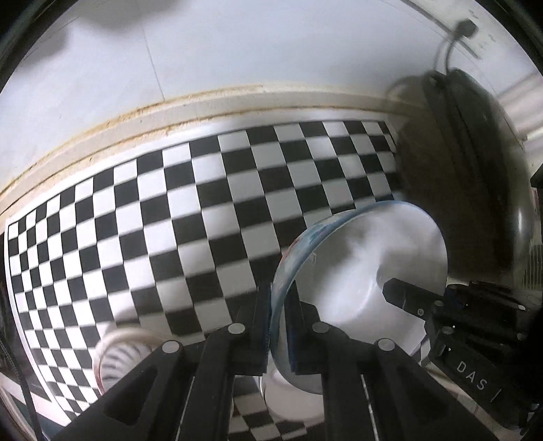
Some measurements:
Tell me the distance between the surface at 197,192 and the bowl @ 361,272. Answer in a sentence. The straight-line distance between the surface at 197,192 and the bowl @ 361,272 is 228 millimetres.
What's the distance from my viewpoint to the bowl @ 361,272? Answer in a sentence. Looking through the camera, the bowl @ 361,272 is about 141 millimetres away.
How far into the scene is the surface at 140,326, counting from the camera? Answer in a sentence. The surface at 140,326 is at a depth of 232 millimetres.
